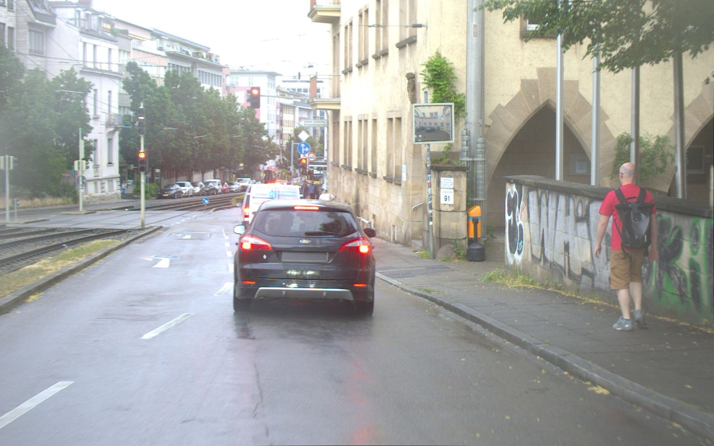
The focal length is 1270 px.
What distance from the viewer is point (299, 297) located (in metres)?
15.1

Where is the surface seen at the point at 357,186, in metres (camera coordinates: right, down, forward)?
(0.13, -1.25, 50.62)

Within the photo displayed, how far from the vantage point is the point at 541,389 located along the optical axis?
11.3 metres

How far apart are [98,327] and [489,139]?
16.4 meters

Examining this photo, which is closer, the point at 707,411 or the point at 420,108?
the point at 707,411

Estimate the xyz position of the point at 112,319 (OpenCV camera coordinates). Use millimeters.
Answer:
(-3063, 1263, 16120)

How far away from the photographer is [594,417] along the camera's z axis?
32.0 feet

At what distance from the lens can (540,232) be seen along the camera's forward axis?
20.8m

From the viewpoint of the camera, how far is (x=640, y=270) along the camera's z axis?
13444mm

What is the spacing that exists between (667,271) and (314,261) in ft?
13.5

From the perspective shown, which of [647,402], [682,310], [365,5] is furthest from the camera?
[365,5]

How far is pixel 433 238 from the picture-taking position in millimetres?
34347

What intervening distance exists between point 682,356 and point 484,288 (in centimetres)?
1056

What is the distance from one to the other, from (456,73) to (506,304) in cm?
1298

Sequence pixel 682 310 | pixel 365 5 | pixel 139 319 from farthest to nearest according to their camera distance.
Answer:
pixel 365 5 > pixel 139 319 > pixel 682 310

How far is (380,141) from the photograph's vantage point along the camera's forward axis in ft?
141

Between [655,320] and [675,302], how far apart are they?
1.21 meters

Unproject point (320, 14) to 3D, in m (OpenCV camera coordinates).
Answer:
(-1.50, -8.97, 56.43)

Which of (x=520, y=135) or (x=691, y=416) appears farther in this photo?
(x=520, y=135)

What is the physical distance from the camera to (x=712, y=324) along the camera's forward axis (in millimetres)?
13488

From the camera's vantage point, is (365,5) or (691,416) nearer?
(691,416)

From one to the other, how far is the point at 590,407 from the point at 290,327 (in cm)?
573

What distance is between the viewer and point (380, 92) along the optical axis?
42.8 m
